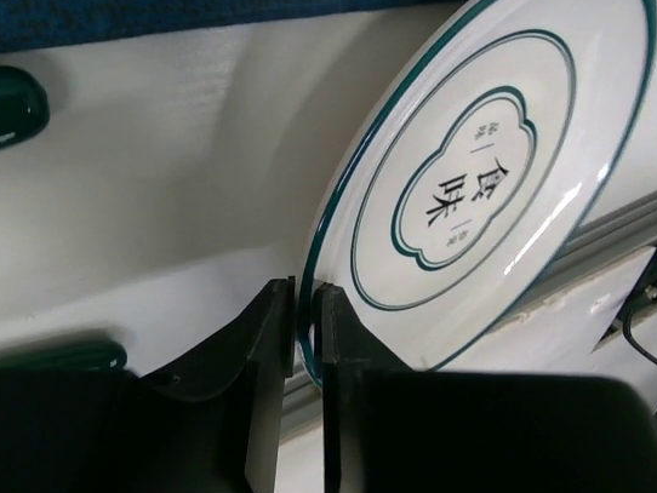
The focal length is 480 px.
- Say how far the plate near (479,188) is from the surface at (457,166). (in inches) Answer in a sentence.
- It's about 0.8in.
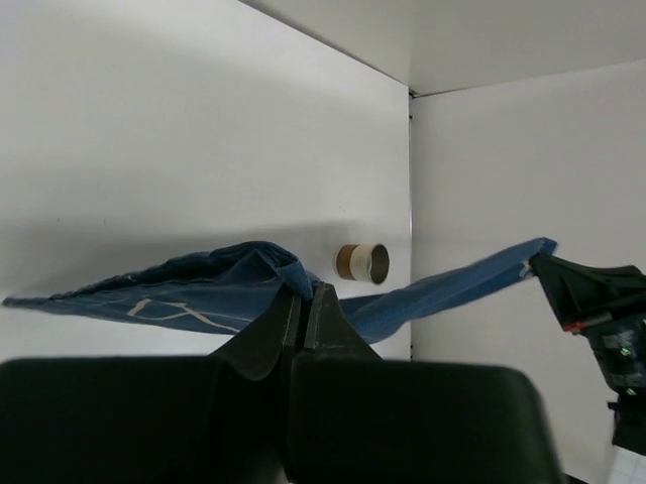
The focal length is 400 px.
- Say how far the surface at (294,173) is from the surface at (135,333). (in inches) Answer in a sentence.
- It's about 13.6in.
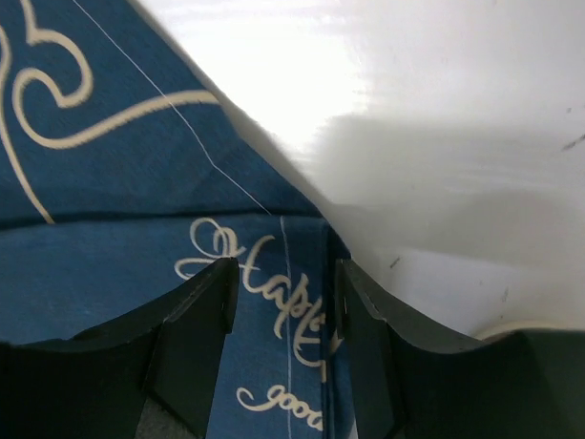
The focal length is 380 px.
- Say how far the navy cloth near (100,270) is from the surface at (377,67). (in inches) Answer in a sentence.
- It's about 6.4in.
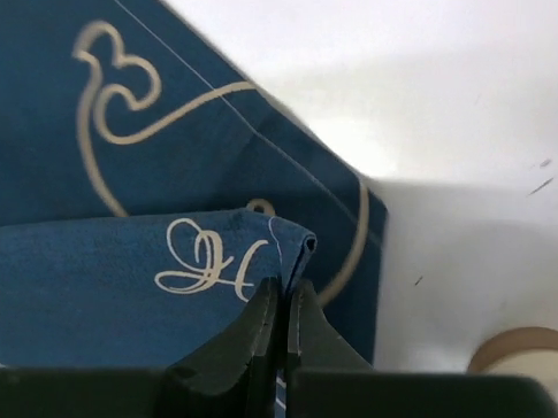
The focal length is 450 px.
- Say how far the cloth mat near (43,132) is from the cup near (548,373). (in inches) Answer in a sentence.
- It's about 13.0in.
